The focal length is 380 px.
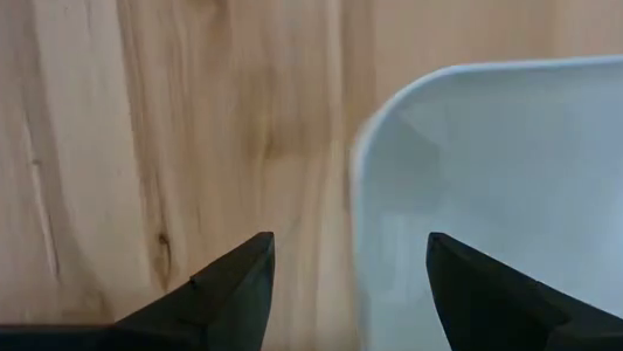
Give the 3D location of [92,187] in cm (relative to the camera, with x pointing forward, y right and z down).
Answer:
(16.4, -9.4, 0.5)

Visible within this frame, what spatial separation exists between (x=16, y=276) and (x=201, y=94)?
0.391 ft

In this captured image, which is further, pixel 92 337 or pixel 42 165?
pixel 42 165

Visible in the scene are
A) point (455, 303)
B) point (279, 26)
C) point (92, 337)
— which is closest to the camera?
point (92, 337)

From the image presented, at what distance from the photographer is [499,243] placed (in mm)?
168

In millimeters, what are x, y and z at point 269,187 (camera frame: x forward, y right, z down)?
(164, -18, 5)

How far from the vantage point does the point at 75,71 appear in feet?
0.503

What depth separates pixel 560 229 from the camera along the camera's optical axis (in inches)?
6.60

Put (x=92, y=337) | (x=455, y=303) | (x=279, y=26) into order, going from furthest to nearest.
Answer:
(x=279, y=26)
(x=455, y=303)
(x=92, y=337)

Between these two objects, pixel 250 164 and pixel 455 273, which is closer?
pixel 455 273

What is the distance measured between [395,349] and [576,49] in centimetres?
15.6

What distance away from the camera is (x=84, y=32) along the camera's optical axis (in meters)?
0.150

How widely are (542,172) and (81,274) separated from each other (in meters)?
0.212

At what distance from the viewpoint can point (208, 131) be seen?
0.158 metres

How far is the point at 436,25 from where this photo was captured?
152 millimetres

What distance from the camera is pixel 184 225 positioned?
16.7 centimetres

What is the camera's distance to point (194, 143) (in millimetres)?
159

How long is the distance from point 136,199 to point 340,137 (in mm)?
93

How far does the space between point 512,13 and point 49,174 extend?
8.00 inches

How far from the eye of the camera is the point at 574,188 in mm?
164

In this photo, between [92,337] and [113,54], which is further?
[113,54]

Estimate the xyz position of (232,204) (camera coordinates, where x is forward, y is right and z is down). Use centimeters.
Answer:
(16.5, -3.4, 1.2)

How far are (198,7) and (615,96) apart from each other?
177 mm
